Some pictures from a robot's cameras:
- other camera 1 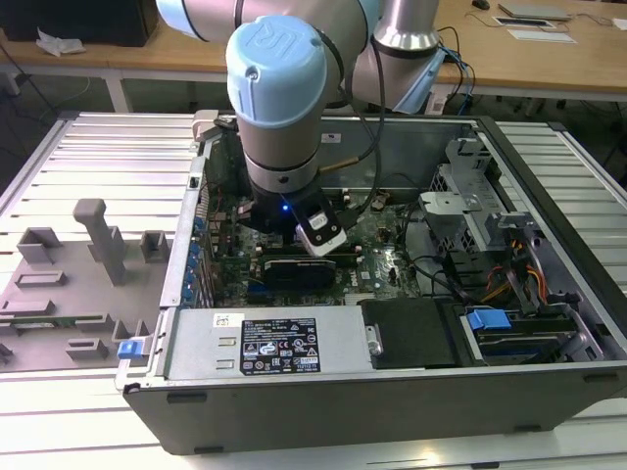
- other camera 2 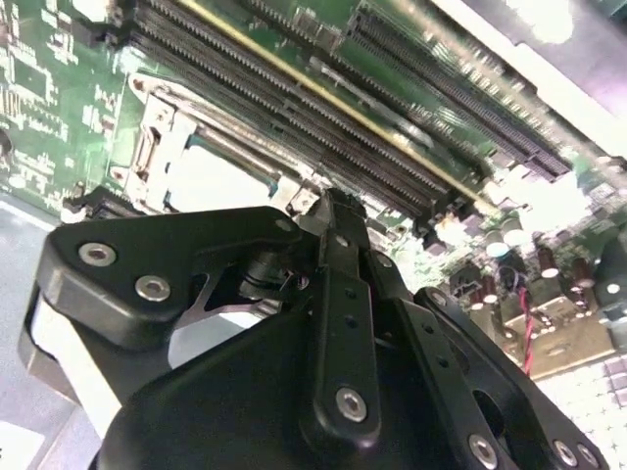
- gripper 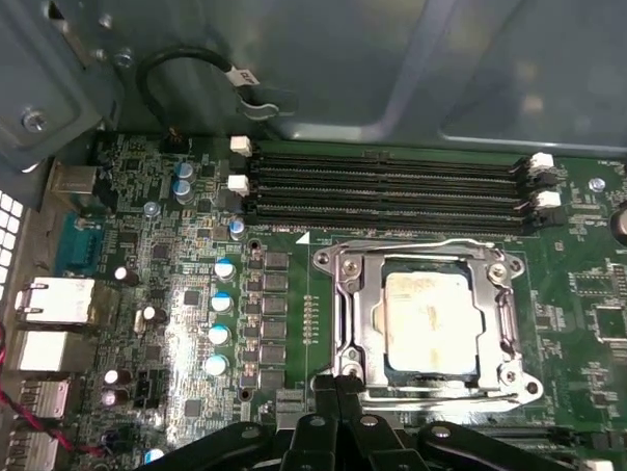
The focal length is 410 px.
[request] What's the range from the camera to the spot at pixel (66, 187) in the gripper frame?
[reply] 16.9 centimeters.
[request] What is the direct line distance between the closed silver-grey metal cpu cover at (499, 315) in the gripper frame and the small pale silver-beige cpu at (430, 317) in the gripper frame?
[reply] 3.4 centimeters.
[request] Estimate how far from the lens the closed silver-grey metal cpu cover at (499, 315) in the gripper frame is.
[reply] 18.7 centimeters.
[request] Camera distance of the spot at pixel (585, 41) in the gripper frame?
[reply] 15.0 centimeters.
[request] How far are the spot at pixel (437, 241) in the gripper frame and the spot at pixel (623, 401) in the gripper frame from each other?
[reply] 10.8 centimeters.
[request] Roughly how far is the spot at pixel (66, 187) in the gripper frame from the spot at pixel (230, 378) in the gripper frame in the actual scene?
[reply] 10.5 centimeters.
